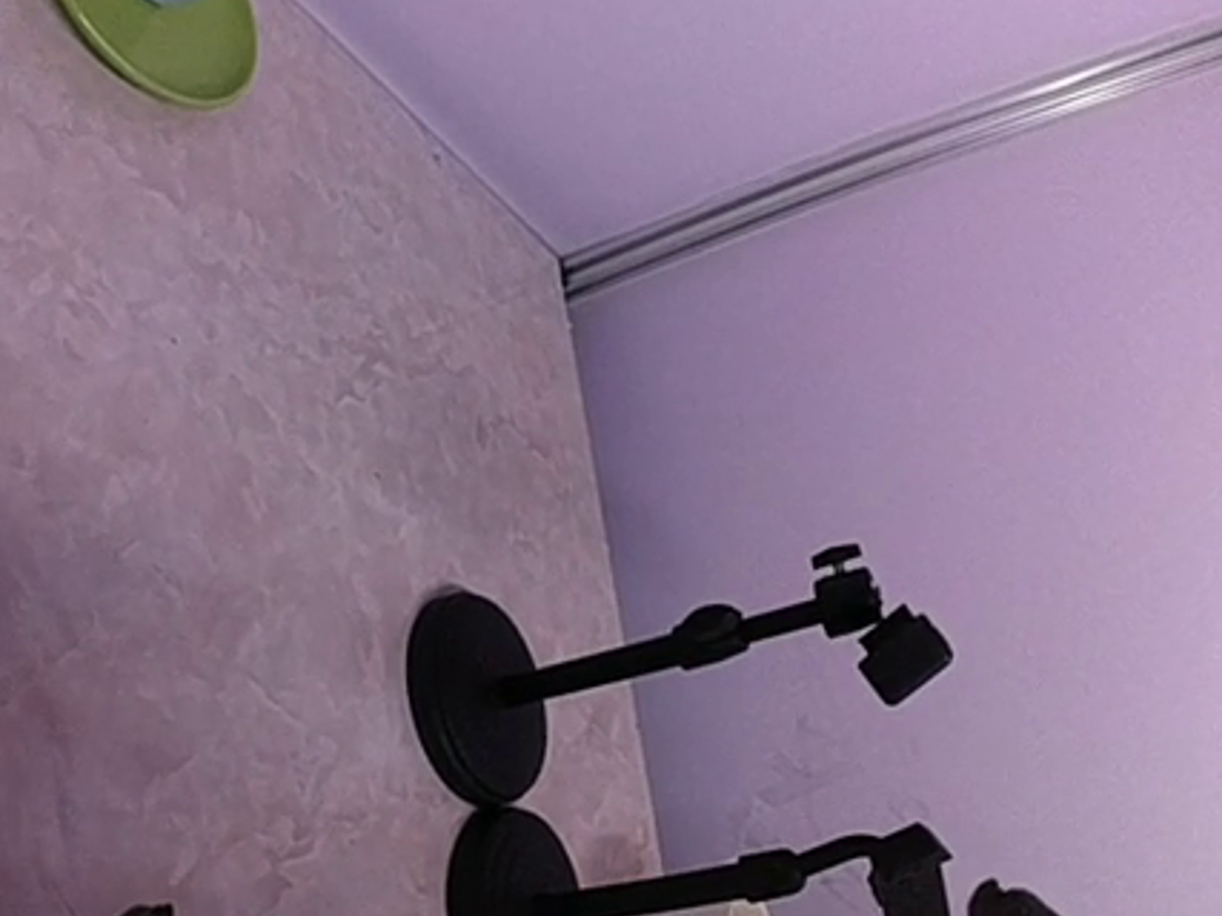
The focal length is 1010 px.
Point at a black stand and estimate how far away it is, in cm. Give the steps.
Pixel: (485, 691)
Opposite edges: (413, 715), (879, 595)
Apparent size = √((879 − 413)² + (715 − 595)²) = 481 px
True size ≈ 22.2 cm
Depth = focal length × true size / apparent size = 1010 × 22.2 / 481 = 46.6 cm
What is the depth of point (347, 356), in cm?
51.6
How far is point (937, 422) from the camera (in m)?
0.761
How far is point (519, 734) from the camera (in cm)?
51.9
